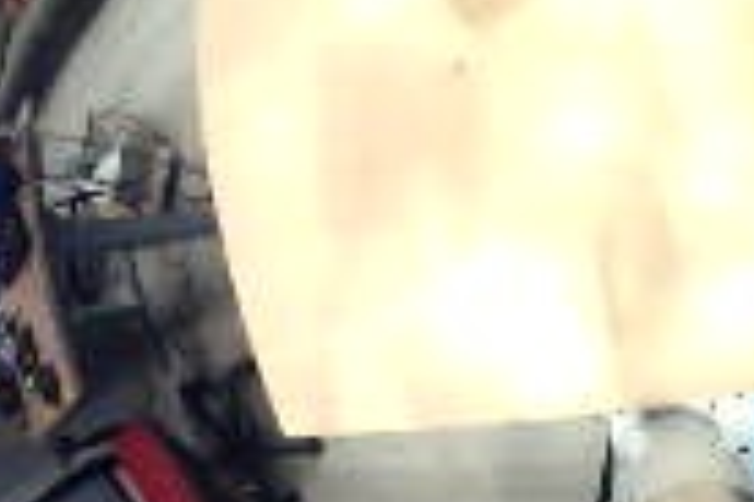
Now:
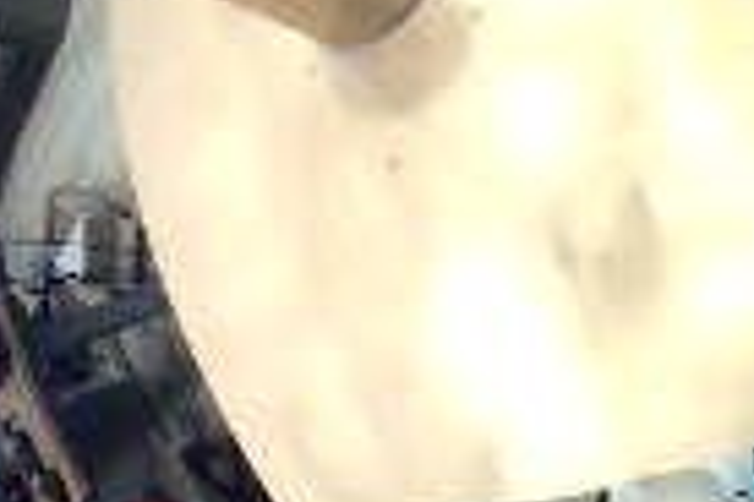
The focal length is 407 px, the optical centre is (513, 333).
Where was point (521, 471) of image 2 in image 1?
[527, 390]
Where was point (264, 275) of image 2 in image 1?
[311, 168]
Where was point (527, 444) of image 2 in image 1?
[537, 361]
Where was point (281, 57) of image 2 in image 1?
out of view
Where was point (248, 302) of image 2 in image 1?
[289, 193]
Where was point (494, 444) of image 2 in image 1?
[505, 357]
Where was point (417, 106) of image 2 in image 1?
[486, 26]
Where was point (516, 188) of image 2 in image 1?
[565, 106]
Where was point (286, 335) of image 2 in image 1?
[320, 228]
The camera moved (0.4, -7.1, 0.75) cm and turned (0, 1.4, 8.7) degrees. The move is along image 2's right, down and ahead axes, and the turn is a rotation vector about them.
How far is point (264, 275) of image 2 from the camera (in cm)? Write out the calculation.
In image 1: (311, 168)
Lens distortion: too large to triangulate
Depth ≈ 32.4 cm
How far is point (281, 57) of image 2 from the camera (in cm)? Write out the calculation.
In image 1: out of view, so can't triangulate
Depth ≈ 26.2 cm
